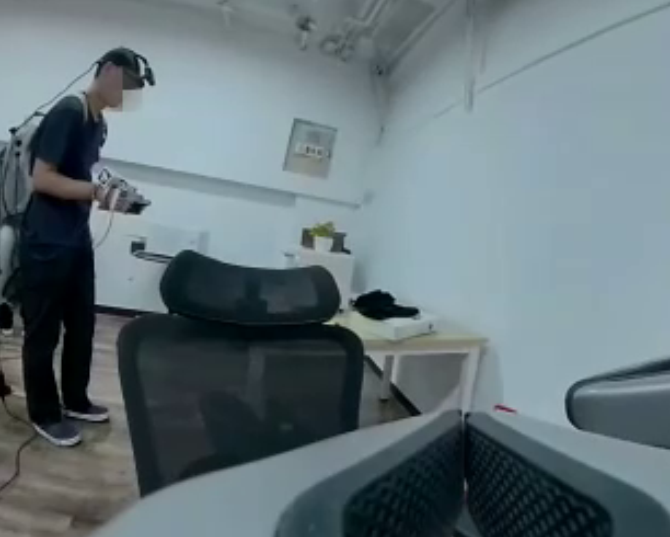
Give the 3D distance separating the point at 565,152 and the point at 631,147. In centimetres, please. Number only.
29.1
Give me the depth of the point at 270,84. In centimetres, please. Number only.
308.5
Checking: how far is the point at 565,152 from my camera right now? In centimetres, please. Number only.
101.3
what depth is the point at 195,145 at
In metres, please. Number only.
3.009
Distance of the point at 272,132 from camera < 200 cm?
Nope
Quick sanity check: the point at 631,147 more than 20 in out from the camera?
Yep
